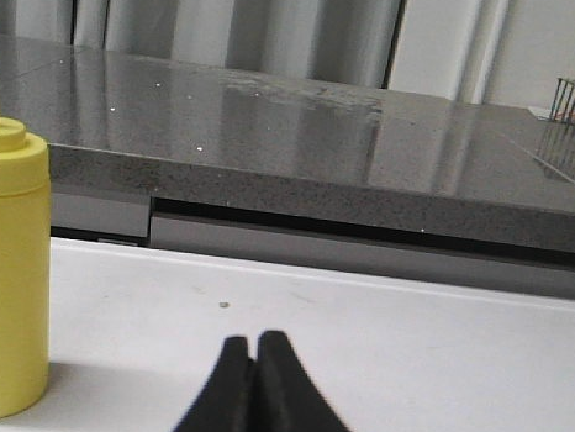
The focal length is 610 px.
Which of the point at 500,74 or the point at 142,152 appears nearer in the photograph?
the point at 142,152

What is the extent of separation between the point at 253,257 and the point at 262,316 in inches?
4.32

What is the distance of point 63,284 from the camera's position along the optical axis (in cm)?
50.9

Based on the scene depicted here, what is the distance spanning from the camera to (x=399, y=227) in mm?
588

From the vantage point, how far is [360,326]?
20.53 inches

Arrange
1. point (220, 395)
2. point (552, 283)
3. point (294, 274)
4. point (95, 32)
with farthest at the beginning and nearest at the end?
point (95, 32)
point (552, 283)
point (294, 274)
point (220, 395)

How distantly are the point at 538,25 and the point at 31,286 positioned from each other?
1066mm

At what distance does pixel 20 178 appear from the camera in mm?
307

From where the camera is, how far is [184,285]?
1.767 ft

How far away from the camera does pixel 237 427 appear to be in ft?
0.27

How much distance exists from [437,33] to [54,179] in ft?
2.64

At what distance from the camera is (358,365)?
46.7 centimetres

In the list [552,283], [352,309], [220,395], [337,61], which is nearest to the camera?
[220,395]

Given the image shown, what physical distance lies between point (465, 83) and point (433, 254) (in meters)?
0.63

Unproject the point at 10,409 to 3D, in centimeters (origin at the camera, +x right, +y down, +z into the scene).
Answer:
(-16.4, 11.4, 35.4)

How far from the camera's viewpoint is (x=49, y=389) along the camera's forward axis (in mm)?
386

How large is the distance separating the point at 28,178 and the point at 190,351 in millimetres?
194

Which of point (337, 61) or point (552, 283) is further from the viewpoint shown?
point (337, 61)

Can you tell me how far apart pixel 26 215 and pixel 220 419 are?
26.8cm

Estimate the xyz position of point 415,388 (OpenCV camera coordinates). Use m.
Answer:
(0.093, 0.126, 0.454)

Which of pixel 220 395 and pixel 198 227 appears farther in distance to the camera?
pixel 198 227

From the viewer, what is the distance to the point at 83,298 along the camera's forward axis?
1.618 feet

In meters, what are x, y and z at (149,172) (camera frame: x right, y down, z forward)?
(-0.128, -0.041, 0.558)
